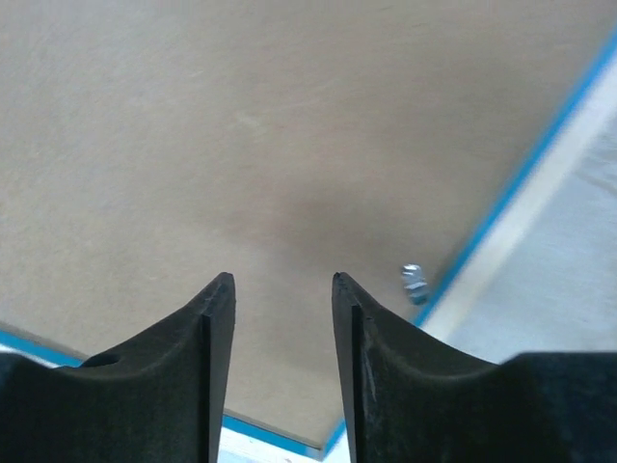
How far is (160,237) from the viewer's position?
18.5 cm

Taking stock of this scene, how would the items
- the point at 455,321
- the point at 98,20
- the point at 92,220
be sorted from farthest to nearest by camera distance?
the point at 455,321
the point at 92,220
the point at 98,20

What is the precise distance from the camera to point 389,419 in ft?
0.24

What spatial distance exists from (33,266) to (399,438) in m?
0.19

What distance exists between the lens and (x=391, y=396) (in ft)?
0.24

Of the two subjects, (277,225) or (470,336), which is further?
(470,336)

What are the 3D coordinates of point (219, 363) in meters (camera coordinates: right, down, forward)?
(-0.025, 0.037, 0.116)

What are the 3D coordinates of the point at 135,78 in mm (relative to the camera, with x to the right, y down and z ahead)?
(-68, -60, 162)

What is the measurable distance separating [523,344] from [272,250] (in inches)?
5.56

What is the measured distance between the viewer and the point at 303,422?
22.7cm

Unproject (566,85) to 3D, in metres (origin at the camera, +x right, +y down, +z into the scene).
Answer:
(0.105, -0.060, 0.176)

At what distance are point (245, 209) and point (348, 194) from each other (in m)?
0.04

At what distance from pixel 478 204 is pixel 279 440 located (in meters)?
0.16

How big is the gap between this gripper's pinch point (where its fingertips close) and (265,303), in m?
0.05

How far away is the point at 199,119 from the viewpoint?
0.17 meters

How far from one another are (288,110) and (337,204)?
0.146 feet

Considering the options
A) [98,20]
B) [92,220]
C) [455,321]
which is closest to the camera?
[98,20]

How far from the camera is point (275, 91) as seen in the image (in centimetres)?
16.6

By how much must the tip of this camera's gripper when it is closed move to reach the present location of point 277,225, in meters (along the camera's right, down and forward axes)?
(-0.005, -0.020, 0.035)

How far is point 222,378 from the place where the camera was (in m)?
0.12

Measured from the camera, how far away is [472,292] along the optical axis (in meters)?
0.21

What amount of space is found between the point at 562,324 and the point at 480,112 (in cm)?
12.0

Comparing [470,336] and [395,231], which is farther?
[470,336]

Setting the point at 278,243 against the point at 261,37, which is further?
the point at 278,243

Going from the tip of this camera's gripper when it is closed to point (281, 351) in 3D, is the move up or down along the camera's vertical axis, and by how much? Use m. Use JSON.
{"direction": "down", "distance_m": 0.042}

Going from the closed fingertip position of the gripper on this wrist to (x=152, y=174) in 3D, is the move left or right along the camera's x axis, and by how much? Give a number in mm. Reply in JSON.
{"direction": "left", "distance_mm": 57}

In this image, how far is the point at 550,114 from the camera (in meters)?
0.18
